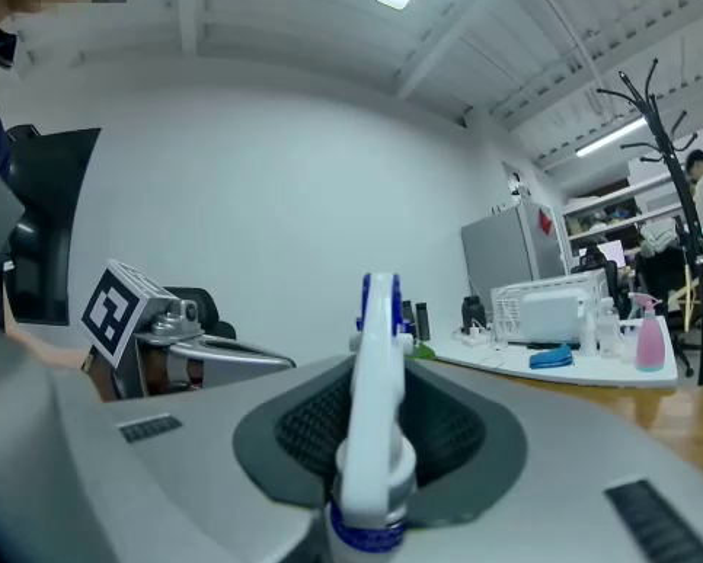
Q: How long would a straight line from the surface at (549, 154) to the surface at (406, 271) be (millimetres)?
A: I'd say 3303 millimetres.
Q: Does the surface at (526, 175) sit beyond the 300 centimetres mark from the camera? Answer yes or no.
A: no
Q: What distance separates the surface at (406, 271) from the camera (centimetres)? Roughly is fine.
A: The camera is 130 centimetres from the surface at (406, 271).
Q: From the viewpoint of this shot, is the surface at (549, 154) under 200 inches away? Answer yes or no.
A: yes
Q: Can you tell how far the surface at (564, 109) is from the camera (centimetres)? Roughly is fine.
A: Approximately 131 centimetres.
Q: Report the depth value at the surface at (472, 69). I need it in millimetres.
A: Roughly 1165 millimetres from the viewpoint.
